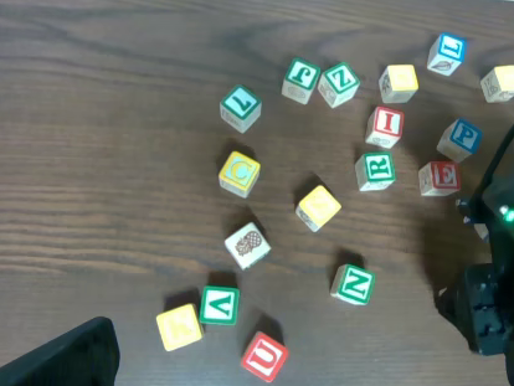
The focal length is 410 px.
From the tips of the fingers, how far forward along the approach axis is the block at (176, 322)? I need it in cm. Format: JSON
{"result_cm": 18.3}
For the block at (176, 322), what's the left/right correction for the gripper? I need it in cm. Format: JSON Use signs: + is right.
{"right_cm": -10.9}
